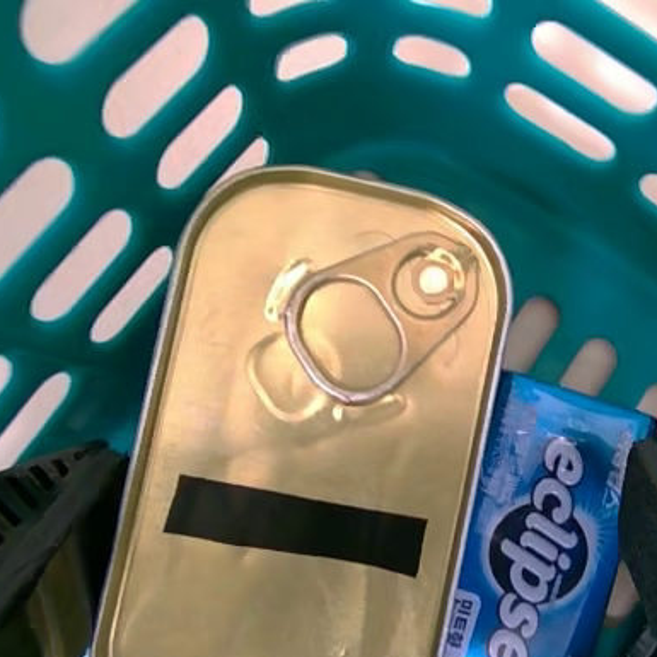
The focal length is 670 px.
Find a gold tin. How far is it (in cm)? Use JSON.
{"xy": [289, 632], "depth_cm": 11.1}
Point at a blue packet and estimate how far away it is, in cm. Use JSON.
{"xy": [540, 563], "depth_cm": 14.0}
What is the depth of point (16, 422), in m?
0.12
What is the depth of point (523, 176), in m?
0.16
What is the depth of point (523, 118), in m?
0.14
